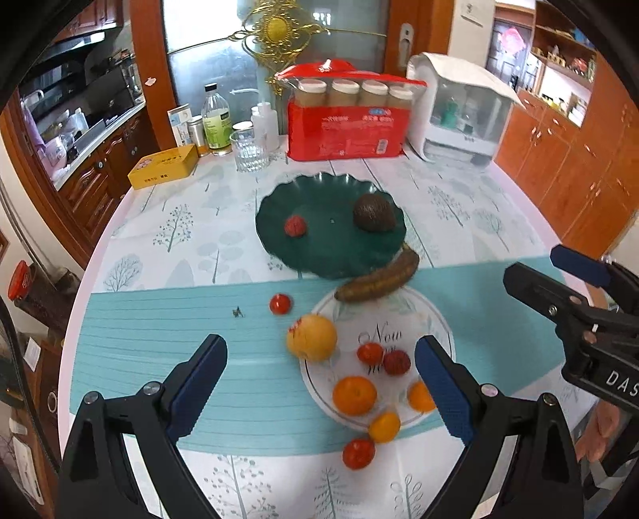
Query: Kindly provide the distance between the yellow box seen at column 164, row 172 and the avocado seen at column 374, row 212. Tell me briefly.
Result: roughly 501 millimeters
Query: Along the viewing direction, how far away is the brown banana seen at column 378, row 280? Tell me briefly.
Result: Close to 306 millimeters.
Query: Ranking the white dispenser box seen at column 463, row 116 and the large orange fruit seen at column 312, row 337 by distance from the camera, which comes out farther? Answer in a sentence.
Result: The white dispenser box lies farther out.
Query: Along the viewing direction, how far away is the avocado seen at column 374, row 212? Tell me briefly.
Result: 355 millimeters from the camera.
